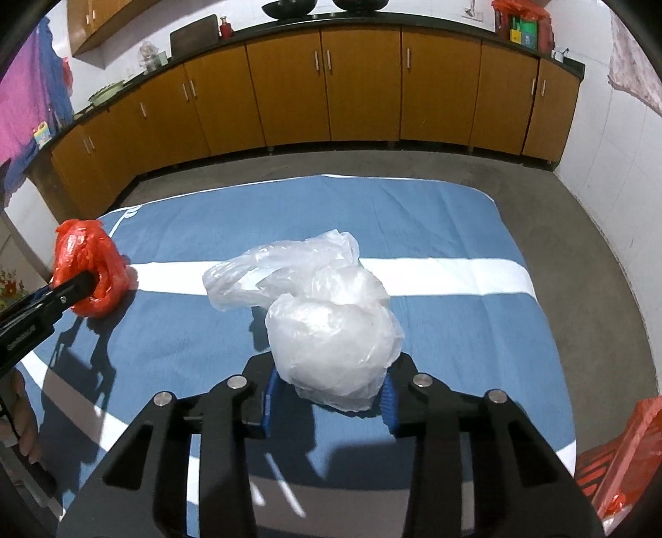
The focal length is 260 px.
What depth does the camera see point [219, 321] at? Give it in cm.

15cm

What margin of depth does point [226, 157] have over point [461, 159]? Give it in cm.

26cm

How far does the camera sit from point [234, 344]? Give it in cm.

14cm

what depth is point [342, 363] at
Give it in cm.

8cm

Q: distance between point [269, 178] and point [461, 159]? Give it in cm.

108cm

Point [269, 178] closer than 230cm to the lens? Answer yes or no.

yes

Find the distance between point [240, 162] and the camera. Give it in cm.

141cm

